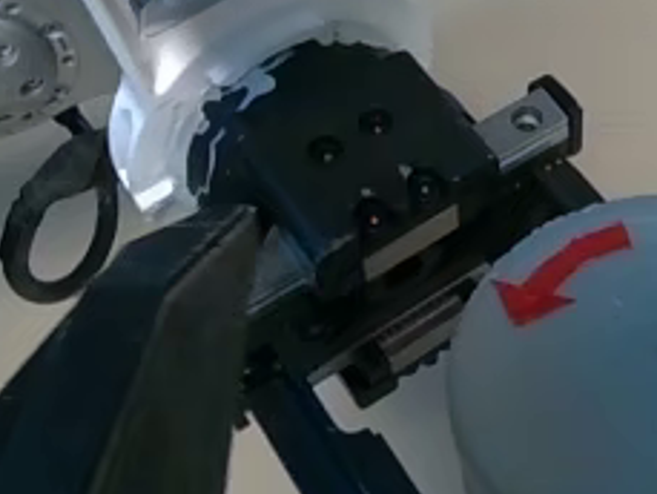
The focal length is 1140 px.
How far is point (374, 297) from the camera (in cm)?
21.2
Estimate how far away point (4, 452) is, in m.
0.086
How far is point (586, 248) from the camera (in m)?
0.148
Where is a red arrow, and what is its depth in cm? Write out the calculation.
Location: (529, 297)
Edge pixels: (502, 307), (630, 241)
Size in pixels = √((630 - 502)² + (307 - 241)²) = 144 px
Physical size ≈ 1.9 cm
Distance from the camera = focal length · physical size / size in pixels = 1140 · 1.9 / 144 = 15.0 cm
